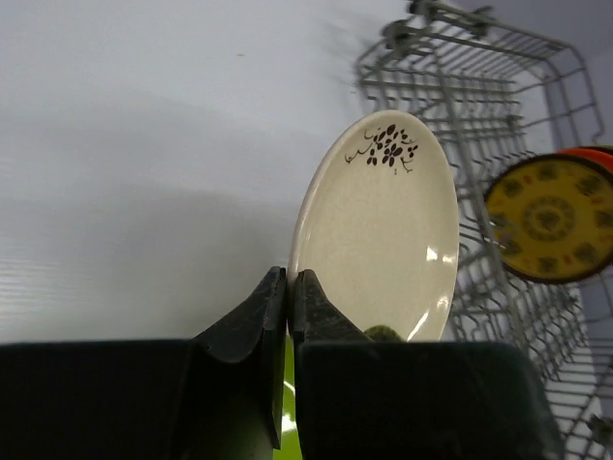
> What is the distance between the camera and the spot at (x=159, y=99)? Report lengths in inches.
About 10.3 inches
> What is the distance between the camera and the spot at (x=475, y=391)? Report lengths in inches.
About 1.2 inches
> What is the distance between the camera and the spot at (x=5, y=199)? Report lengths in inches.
About 7.8 inches
